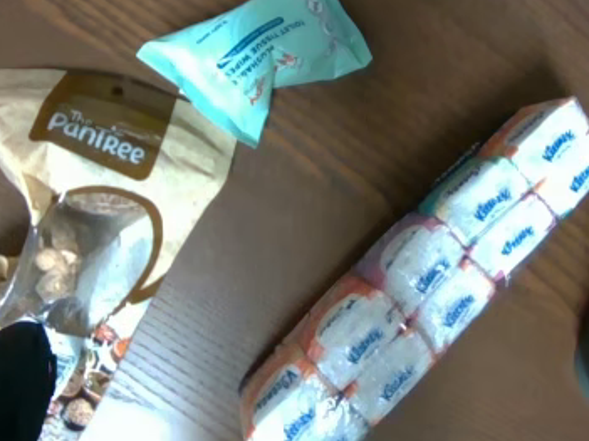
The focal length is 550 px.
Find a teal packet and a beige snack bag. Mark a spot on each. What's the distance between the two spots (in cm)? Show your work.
Teal packet: pixel (286, 42), depth ≈ 32.6 cm
Beige snack bag: pixel (111, 153), depth ≈ 31.1 cm
Offset across the image ≈ 11.9 cm
Depth offset = 32.6 - 31.1 = 1.5 cm
Total distance = √(offset across the image² + depth offset²) = √(11.9² + 1.5²) = 12.0 cm
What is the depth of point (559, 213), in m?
0.321
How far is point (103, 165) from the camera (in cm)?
30.7
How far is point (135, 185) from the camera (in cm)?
31.7
